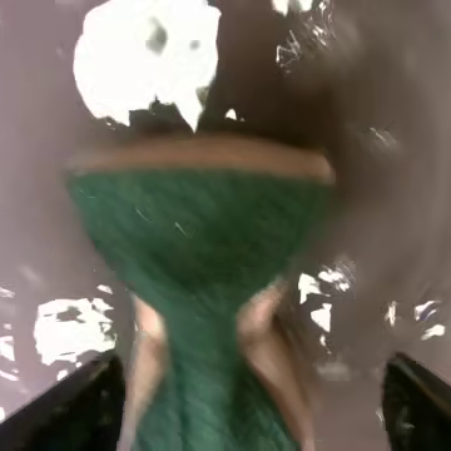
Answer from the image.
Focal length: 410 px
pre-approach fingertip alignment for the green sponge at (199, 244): 1.0 cm left; 3.4 cm up
